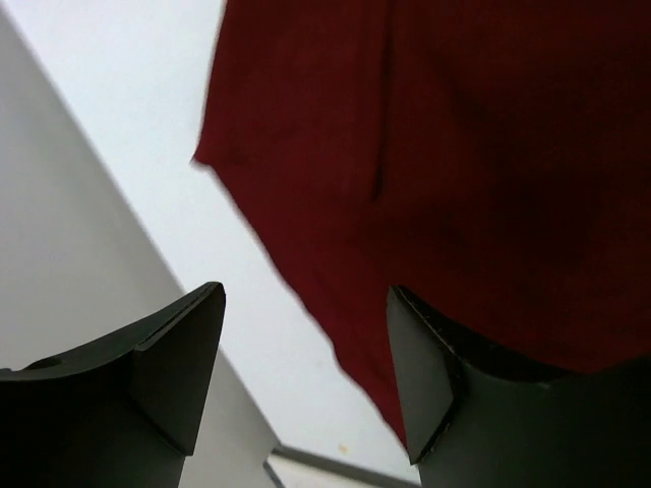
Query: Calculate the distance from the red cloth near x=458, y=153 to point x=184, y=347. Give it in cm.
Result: approx 13.1 centimeters
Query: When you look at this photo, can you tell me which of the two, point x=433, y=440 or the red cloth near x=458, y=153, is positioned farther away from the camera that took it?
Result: The more distant is the red cloth near x=458, y=153.
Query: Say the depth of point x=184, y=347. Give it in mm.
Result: It's about 108 millimeters away.
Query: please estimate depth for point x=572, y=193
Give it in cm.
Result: About 15.4 centimeters from the camera.
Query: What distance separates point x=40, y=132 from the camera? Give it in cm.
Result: Maybe 33.5 centimeters.
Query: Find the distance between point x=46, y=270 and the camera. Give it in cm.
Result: Close to 35.8 centimeters.
